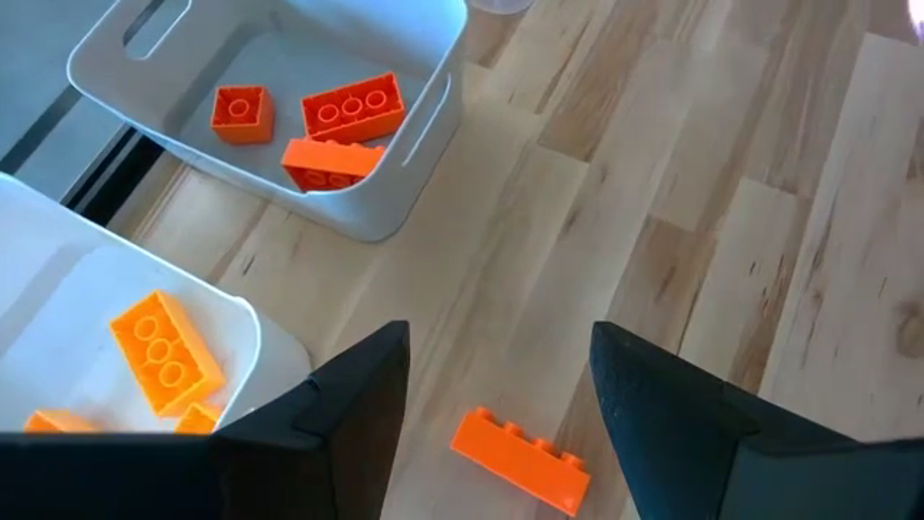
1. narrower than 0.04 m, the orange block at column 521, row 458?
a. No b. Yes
b
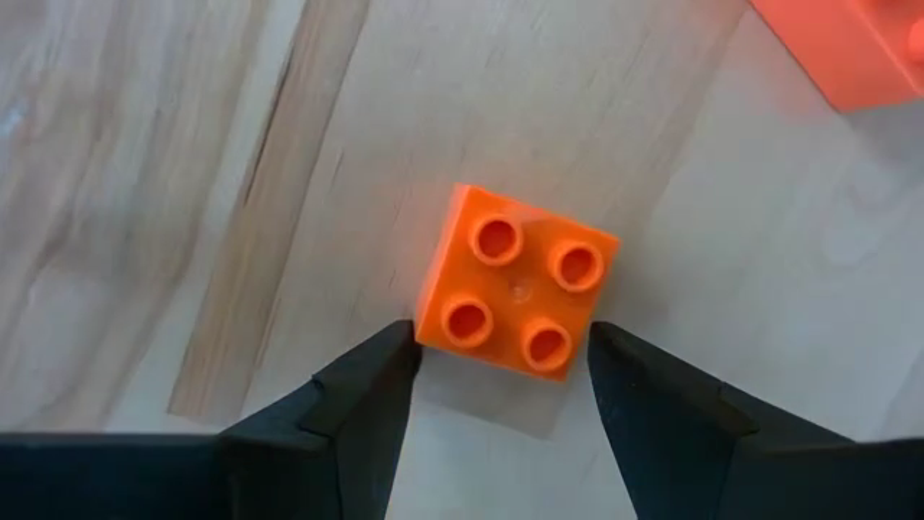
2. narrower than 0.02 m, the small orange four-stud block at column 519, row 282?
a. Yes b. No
b
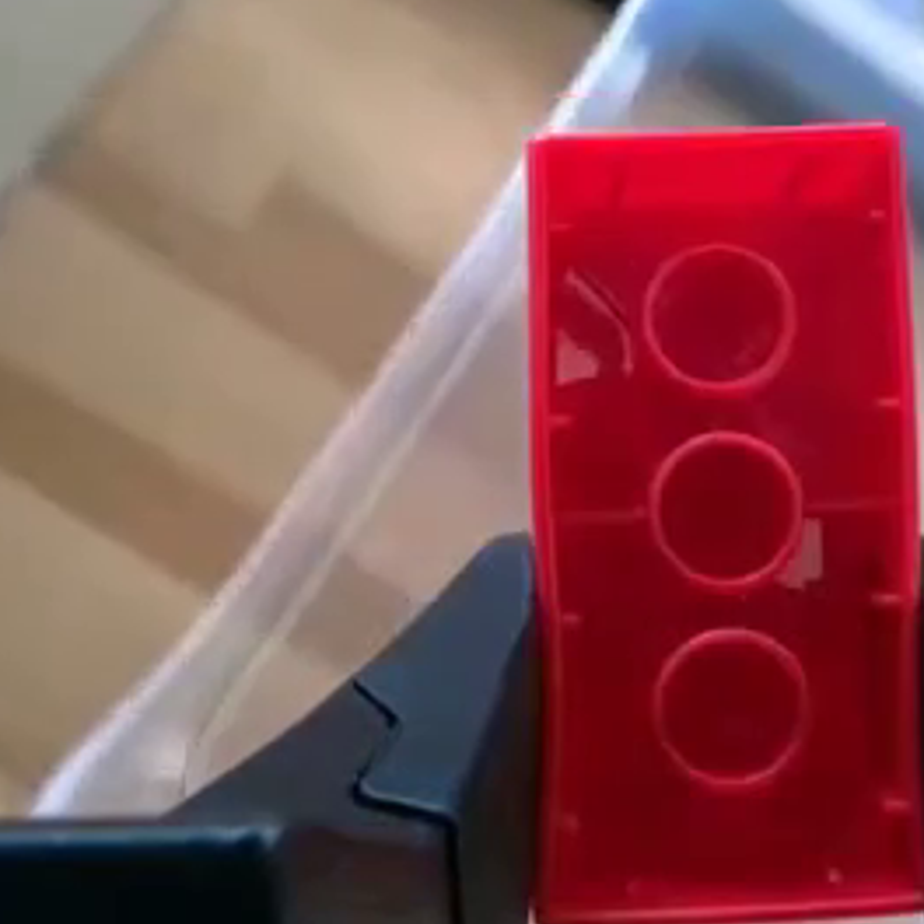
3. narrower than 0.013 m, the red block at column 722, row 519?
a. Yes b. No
b
